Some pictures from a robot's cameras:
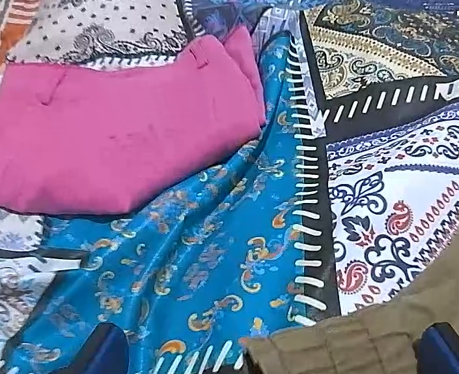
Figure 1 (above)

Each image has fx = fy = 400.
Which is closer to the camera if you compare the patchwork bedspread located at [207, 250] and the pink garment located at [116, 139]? Between the patchwork bedspread located at [207, 250] and the pink garment located at [116, 139], the one more in the foreground is the patchwork bedspread.
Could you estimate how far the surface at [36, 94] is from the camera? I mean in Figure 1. The surface at [36, 94] lies at roughly 33.5 centimeters from the camera.
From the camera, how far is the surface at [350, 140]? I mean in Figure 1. The camera is separated from the surface at [350, 140] by 23.9 centimeters.
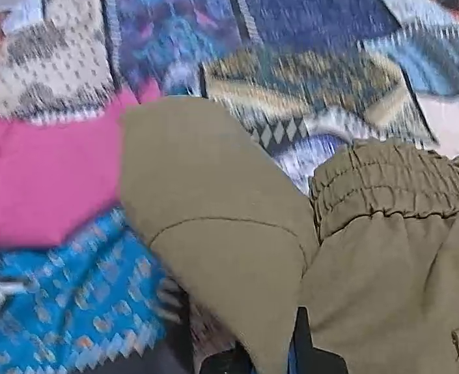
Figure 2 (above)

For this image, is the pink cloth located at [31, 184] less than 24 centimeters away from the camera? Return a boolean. False
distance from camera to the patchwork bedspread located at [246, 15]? In this image, the depth of the patchwork bedspread located at [246, 15] is roughly 55.3 centimeters.
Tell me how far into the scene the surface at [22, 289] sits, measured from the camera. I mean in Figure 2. The scene depth at the surface at [22, 289] is 29.1 centimeters.
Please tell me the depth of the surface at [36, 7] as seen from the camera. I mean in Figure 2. The surface at [36, 7] appears at a camera distance of 55.1 centimeters.
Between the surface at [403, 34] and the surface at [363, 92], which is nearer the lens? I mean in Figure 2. Checking the surface at [363, 92] against the surface at [403, 34], the one with less depth is the surface at [363, 92].
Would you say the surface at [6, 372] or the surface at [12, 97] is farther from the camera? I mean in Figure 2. Between the surface at [6, 372] and the surface at [12, 97], the object deeper in the scene is the surface at [12, 97].
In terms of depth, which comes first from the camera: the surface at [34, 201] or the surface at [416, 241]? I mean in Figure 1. Between the surface at [34, 201] and the surface at [416, 241], the one more in the foreground is the surface at [416, 241].
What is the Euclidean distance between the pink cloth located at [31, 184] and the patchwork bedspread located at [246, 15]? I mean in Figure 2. The pink cloth located at [31, 184] and the patchwork bedspread located at [246, 15] are 38.2 centimeters apart.
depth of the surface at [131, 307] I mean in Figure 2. The surface at [131, 307] sits 22.7 centimeters from the camera.
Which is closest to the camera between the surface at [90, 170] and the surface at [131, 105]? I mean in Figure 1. Checking the surface at [90, 170] against the surface at [131, 105], the one with less depth is the surface at [90, 170].
